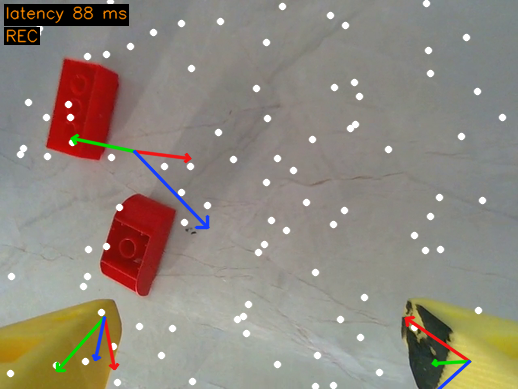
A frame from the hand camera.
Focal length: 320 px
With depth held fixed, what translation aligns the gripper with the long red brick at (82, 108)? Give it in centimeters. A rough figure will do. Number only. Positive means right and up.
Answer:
(-12, 3)
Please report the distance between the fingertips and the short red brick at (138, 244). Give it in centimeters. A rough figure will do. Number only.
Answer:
13
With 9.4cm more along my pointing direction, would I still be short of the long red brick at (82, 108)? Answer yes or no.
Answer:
yes
